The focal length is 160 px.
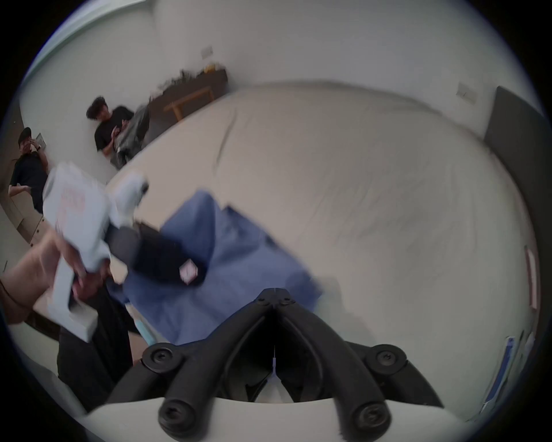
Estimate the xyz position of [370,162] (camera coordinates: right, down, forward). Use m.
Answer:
(0.198, -0.123, 0.292)

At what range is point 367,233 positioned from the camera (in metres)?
0.211

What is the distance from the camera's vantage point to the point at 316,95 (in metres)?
0.624

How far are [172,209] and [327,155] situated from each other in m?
0.353

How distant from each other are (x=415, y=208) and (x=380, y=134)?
0.882 feet

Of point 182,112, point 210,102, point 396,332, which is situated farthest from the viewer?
point 210,102

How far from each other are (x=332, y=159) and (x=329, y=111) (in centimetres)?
31.9

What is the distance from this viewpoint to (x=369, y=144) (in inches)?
13.00

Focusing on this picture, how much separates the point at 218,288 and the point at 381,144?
46.2 centimetres

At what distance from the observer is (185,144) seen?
0.510 metres

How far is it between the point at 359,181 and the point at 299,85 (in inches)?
38.87

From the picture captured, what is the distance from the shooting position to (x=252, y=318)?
7.2cm

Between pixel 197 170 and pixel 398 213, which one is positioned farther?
pixel 197 170

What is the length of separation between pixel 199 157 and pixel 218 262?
1.131 ft

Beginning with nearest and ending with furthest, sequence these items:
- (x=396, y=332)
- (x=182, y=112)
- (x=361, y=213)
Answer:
(x=396, y=332) < (x=361, y=213) < (x=182, y=112)

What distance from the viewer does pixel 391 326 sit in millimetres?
136

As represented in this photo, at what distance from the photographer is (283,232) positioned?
0.235 meters

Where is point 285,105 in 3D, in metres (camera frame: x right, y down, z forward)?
(0.040, -0.482, 0.568)

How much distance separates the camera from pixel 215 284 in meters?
0.192

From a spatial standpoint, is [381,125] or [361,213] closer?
[361,213]

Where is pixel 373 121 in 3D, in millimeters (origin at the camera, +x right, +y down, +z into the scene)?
(321, -331, 411)

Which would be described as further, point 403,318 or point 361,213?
point 361,213

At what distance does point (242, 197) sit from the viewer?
0.287 metres
